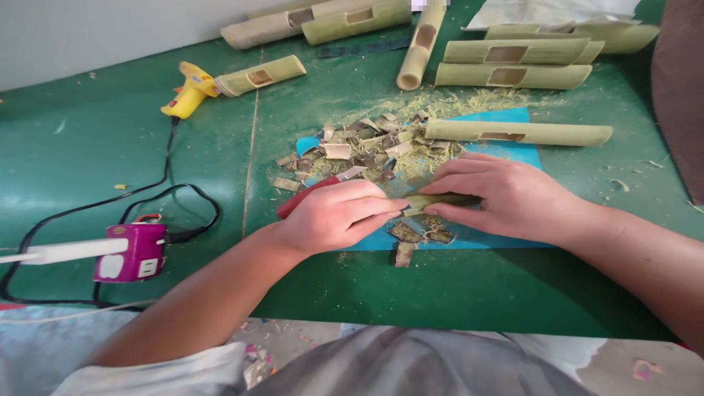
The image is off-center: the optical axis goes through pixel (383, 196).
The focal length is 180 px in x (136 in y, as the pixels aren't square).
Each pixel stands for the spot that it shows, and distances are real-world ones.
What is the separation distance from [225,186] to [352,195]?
0.804 feet

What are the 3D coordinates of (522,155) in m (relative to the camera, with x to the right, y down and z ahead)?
(0.158, -0.062, 0.203)

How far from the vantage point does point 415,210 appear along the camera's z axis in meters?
0.19

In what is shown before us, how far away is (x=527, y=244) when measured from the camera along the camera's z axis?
0.18m

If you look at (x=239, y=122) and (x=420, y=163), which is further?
(x=239, y=122)

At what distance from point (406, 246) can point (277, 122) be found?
11.93 inches

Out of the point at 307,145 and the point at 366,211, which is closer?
the point at 366,211

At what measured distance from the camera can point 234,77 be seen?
26.8 cm

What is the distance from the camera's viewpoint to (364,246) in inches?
8.48

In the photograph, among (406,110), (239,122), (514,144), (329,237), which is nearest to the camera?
(329,237)

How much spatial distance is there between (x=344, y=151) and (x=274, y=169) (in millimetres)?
112

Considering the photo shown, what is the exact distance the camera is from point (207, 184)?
10.90 inches

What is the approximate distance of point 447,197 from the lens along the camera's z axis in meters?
0.18

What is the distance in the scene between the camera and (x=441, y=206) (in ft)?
0.56

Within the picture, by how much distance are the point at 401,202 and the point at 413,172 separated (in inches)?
2.66

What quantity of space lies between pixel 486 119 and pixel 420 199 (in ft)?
0.51

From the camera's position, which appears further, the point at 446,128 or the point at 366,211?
the point at 446,128

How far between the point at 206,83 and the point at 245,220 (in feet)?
1.01

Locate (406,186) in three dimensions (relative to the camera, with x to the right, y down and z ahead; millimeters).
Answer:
(29, -16, 219)

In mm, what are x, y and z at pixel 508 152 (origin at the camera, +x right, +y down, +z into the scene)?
(144, -67, 206)

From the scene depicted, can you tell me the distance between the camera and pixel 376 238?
21.4 centimetres

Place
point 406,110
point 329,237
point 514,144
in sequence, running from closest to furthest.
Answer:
point 329,237, point 514,144, point 406,110

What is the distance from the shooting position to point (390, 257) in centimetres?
20.8
